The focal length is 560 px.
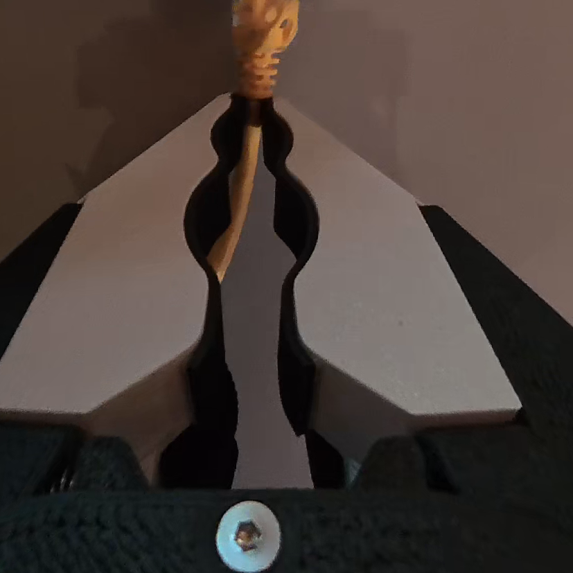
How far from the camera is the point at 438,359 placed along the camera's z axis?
2.99 inches

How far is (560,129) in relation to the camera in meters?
0.16

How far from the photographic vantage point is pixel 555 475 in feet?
0.22

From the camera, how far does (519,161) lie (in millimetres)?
165

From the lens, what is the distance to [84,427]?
0.07m

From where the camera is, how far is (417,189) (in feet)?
0.53

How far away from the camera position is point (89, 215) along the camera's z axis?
92mm

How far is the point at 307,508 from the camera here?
59 mm

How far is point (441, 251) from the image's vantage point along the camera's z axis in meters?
0.09
